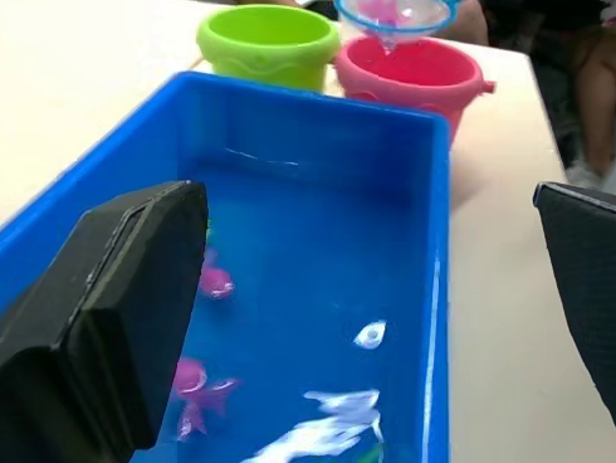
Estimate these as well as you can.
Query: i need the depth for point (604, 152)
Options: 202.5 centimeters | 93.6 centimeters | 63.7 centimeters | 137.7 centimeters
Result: 137.7 centimeters
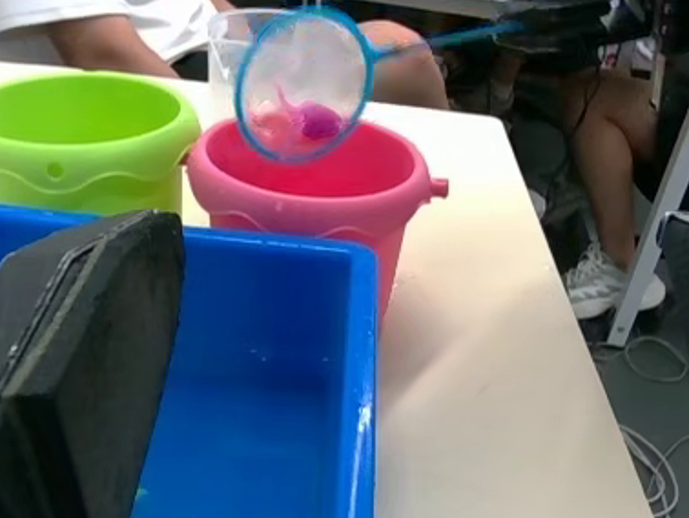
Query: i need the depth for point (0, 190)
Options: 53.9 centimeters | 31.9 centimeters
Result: 31.9 centimeters
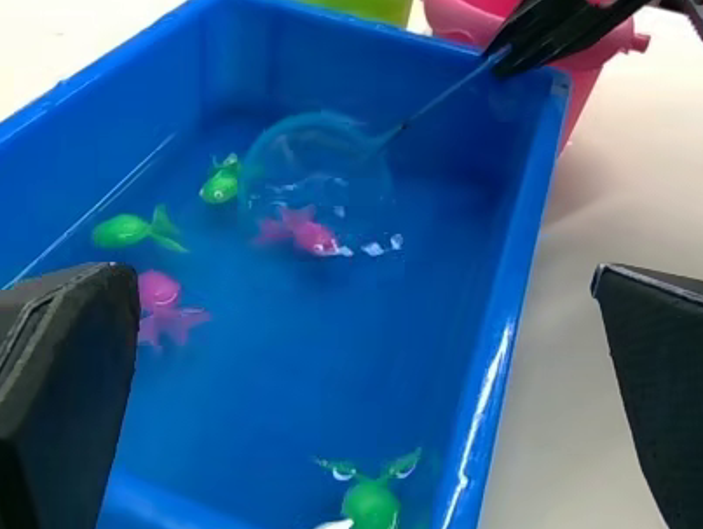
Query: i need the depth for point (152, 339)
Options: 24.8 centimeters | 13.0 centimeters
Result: 24.8 centimeters
